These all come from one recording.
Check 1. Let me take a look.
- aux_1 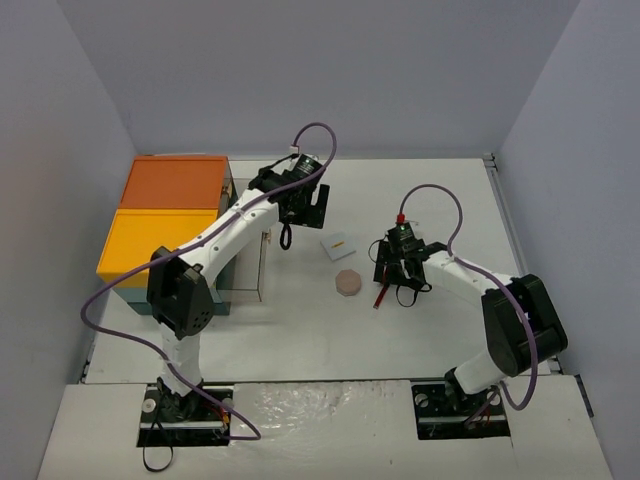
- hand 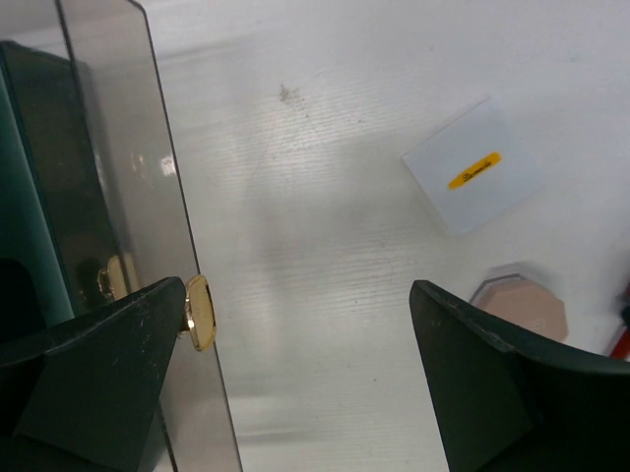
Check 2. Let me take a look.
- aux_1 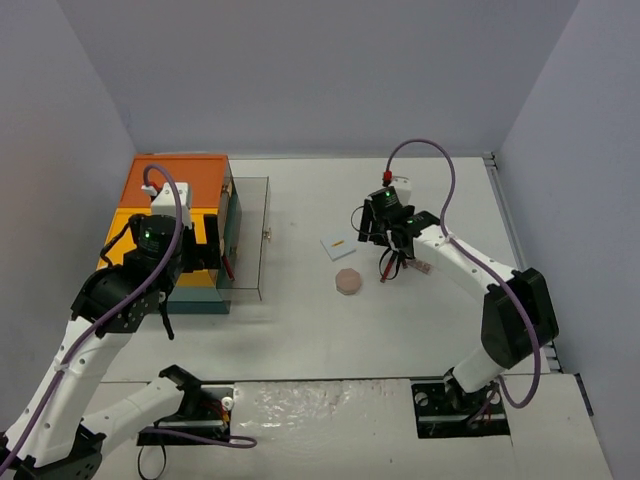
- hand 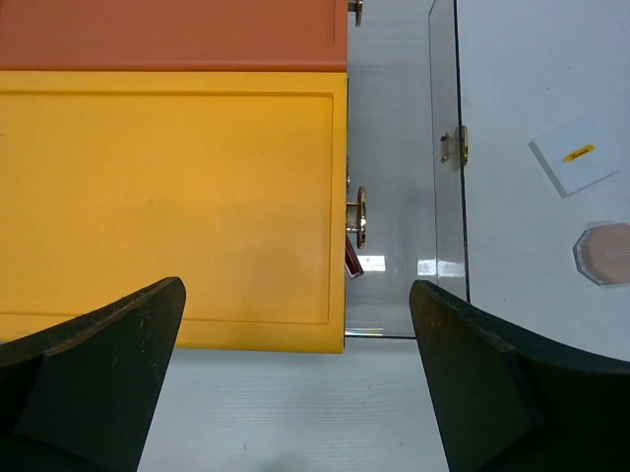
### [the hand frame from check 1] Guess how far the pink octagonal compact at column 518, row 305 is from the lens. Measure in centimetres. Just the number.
27.8

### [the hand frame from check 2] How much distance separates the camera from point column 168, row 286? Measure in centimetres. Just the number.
13.6

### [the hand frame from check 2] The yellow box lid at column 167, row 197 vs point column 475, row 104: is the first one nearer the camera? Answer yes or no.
yes

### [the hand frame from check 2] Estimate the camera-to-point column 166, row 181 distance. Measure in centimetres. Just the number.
22.4

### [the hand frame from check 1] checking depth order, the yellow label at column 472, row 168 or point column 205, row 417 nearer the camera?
yellow label at column 472, row 168

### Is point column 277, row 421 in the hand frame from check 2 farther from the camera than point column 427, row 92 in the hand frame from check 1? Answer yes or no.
yes

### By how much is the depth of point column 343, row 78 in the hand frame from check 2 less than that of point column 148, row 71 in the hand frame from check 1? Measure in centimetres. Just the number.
6.6

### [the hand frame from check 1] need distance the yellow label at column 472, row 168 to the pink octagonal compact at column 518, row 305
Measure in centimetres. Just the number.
10.5

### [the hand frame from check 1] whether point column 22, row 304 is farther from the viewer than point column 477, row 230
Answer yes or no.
no

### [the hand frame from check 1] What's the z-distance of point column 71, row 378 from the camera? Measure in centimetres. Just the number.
8.1

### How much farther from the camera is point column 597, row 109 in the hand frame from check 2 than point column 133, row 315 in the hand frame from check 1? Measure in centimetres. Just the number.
35.1

